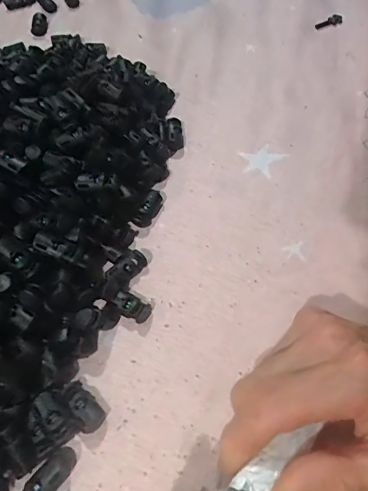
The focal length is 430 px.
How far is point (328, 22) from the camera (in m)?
0.43
